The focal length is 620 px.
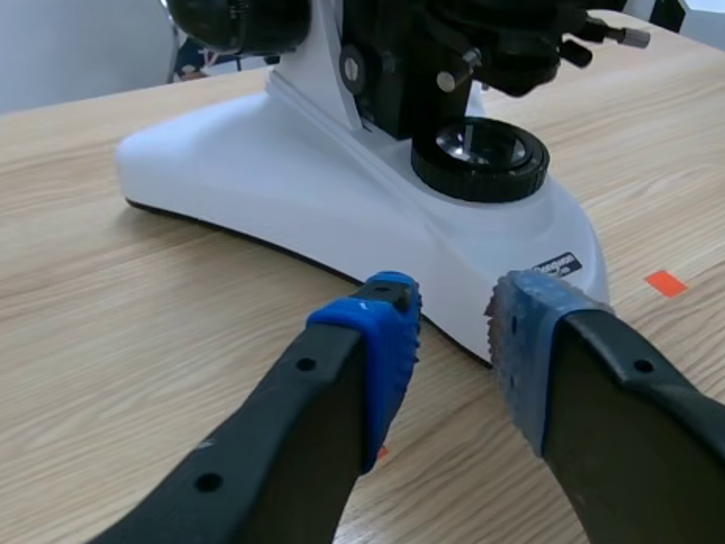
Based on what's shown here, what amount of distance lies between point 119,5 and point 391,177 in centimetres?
123.6

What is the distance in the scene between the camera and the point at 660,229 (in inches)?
15.48

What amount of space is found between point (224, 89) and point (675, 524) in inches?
19.99

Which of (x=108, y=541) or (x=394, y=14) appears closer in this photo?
(x=108, y=541)

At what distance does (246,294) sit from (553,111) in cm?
33.4

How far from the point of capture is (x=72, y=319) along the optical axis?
0.309 metres

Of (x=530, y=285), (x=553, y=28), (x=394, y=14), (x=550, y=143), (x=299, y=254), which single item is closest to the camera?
(x=530, y=285)

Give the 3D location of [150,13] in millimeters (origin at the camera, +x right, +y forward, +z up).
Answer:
(-443, 1348, 543)

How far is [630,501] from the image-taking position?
95 mm

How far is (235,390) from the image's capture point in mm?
277

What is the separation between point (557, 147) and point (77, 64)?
3.800 feet

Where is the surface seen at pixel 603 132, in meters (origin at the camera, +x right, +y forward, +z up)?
(0.199, 0.500, 0.116)

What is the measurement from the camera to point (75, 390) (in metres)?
0.274

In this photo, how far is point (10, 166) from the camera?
1.370ft

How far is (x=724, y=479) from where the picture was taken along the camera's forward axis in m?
0.074

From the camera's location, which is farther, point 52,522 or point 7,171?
point 7,171

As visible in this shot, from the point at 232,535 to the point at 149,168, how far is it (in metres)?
0.310

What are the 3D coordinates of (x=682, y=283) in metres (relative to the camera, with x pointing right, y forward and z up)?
(0.188, 0.350, -0.007)

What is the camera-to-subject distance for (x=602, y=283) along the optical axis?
0.270m

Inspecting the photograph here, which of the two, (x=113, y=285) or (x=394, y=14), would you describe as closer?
(x=394, y=14)

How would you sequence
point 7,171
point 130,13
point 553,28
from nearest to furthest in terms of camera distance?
1. point 553,28
2. point 7,171
3. point 130,13

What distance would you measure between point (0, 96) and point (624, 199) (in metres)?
1.243

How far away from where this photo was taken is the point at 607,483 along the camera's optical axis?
10.2 centimetres
